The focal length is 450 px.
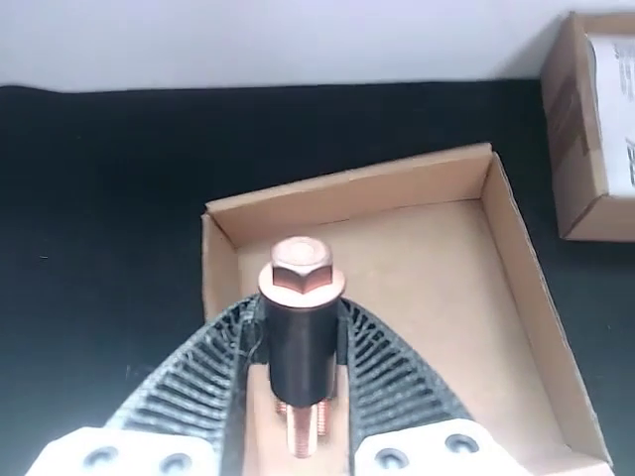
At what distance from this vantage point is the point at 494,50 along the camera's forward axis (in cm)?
27.4

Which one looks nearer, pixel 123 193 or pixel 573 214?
pixel 573 214

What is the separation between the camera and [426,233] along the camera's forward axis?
0.845ft

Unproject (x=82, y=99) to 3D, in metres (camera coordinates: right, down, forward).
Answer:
(-0.176, -0.100, 0.345)

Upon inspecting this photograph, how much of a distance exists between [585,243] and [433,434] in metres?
0.212

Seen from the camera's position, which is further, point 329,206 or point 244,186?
point 244,186

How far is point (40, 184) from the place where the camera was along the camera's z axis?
32.1 centimetres

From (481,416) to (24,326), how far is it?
0.270 metres

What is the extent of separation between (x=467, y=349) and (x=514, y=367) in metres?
0.023

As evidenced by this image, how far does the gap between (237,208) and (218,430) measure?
168mm

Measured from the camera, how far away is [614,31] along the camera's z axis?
24.5 centimetres

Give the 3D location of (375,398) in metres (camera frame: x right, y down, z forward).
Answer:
(0.012, 0.033, 0.090)

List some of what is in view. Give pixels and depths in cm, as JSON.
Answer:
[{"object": "open cardboard box", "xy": [416, 213], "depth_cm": 26.4}]

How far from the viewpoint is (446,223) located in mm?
258

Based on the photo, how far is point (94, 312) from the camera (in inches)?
10.89

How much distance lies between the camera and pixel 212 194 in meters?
0.297

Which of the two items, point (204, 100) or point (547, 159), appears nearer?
point (547, 159)

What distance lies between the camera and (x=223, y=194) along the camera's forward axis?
0.296 metres
